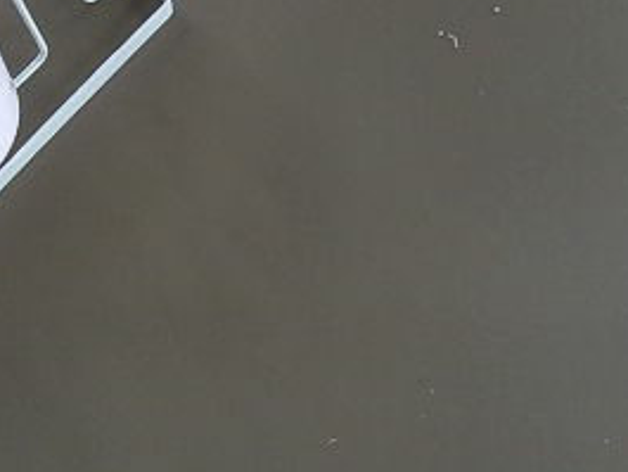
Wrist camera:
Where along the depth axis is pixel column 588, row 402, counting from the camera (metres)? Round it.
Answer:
about 0.47 meters
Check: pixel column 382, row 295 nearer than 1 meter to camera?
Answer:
yes
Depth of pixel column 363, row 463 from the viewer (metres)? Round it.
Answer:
about 0.46 meters
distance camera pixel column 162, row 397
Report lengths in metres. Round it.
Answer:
about 0.46 meters
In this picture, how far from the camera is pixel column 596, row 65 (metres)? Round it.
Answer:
about 0.51 meters
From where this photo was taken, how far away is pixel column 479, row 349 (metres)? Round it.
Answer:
about 0.47 meters
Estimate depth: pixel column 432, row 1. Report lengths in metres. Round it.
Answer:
about 0.51 meters
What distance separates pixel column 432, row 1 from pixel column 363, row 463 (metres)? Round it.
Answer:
about 0.21 meters
